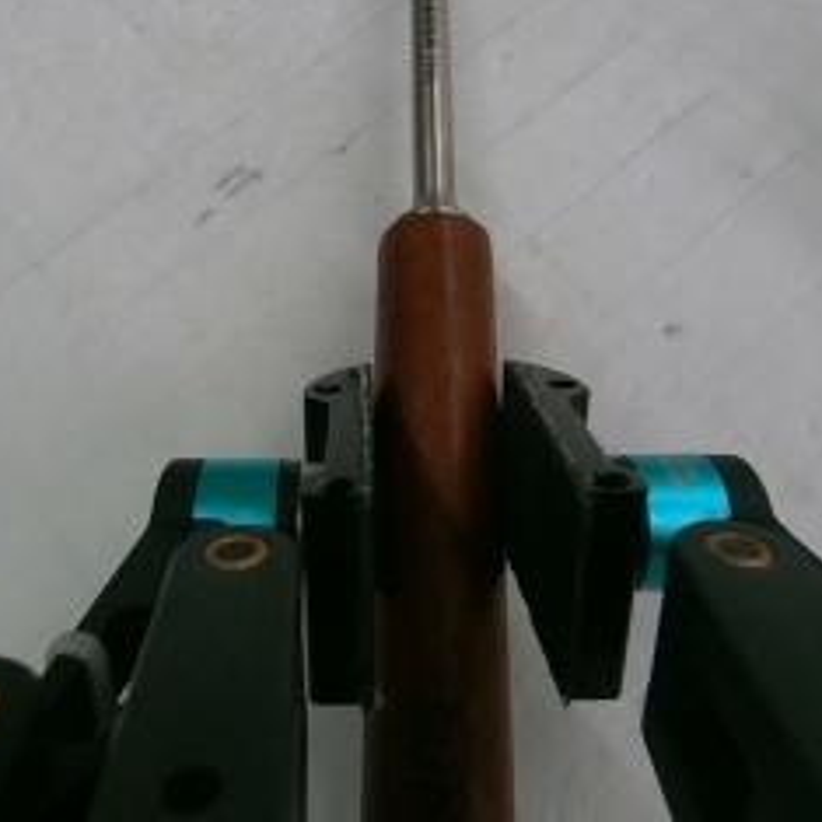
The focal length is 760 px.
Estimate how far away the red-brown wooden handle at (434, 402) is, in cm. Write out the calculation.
Real size ~ 1.4 cm
Opposite edges: (376, 402), (494, 402)
Apparent size = 494 - 376 = 118 px
Distance = focal length * real size / apparent size = 760 * 1.4 / 118 = 9.0 cm
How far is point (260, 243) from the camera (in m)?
0.14
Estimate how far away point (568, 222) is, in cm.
13.7
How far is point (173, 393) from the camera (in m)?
0.13
